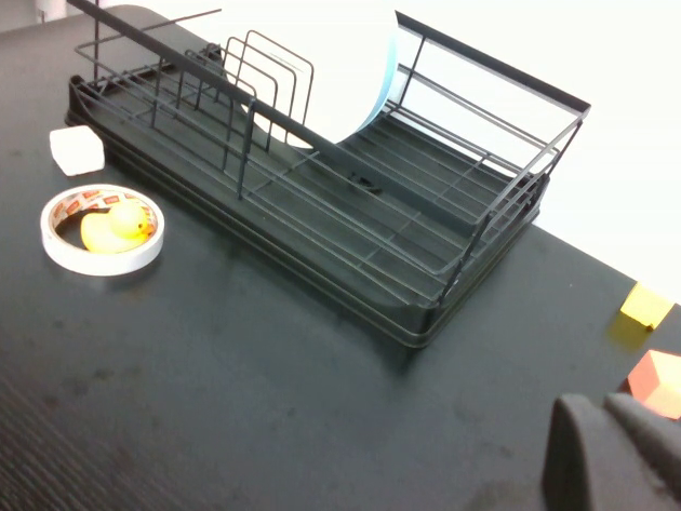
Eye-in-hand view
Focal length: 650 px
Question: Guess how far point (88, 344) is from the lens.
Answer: 46.1 cm, roughly.

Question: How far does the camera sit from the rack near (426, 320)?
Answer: Close to 52.9 cm.

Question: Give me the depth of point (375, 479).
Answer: Estimated at 43.9 cm.

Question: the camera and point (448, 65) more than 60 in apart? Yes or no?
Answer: No.

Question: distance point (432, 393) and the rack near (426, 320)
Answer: 5.9 cm

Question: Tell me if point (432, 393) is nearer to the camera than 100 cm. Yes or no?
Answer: Yes.

